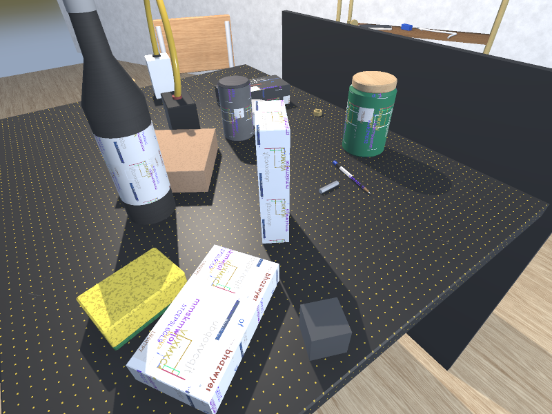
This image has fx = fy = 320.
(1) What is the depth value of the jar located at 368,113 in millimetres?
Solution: From the viewpoint of this photo, the jar located at 368,113 is 576 mm away.
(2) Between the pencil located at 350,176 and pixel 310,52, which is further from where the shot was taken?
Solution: In this photo, of pixel 310,52 and the pencil located at 350,176, the more distant one is pixel 310,52.
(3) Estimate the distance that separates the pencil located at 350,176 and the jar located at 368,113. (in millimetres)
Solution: A straight line from the pencil located at 350,176 to the jar located at 368,113 would be 117 mm long.
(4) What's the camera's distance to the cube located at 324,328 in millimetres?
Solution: From where the picture was taken, the cube located at 324,328 is about 320 mm away.
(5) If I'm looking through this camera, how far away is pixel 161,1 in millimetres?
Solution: From the lens, pixel 161,1 is about 626 mm away.
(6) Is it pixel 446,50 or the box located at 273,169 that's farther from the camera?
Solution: Checking pixel 446,50 against the box located at 273,169, the farther from the camera turns out to be pixel 446,50.
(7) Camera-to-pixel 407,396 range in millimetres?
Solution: Pixel 407,396 has a depth from the camera of 1074 mm.
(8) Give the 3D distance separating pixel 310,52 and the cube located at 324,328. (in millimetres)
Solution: The segment joining pixel 310,52 and the cube located at 324,328 has a length of 994 mm.
